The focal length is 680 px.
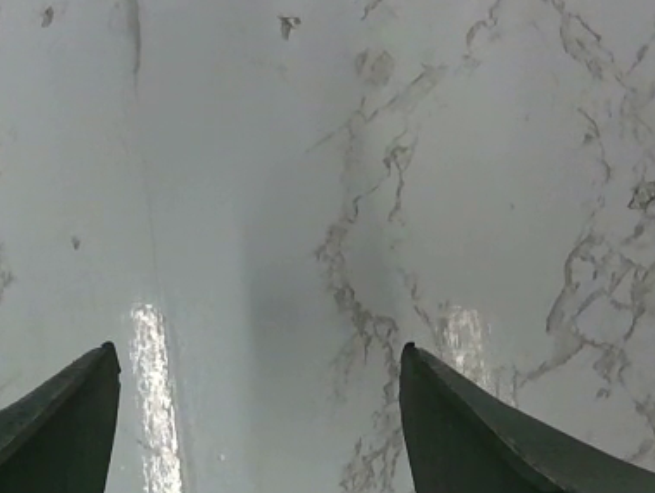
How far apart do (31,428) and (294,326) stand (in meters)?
0.133

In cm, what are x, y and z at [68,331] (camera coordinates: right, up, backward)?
(-8.9, -2.9, -22.4)

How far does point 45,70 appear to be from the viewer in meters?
0.229

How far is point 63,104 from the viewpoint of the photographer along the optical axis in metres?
0.228

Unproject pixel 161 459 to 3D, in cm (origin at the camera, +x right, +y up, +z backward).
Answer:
(-5.6, -7.2, -22.2)

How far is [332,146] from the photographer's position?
0.739 feet

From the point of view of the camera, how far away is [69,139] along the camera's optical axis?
0.227 meters

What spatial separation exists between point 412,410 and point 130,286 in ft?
0.396

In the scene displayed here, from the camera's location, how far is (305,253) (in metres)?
0.224

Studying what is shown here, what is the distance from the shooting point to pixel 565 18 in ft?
0.740

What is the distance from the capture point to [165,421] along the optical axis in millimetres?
222

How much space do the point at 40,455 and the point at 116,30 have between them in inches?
6.84

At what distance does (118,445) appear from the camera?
0.729 ft

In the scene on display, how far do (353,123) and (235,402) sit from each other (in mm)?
100

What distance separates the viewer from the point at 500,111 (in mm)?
225

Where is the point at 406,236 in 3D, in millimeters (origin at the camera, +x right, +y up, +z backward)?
(25, 3, -224)

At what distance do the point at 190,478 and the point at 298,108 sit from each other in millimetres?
129

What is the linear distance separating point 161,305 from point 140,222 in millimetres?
29
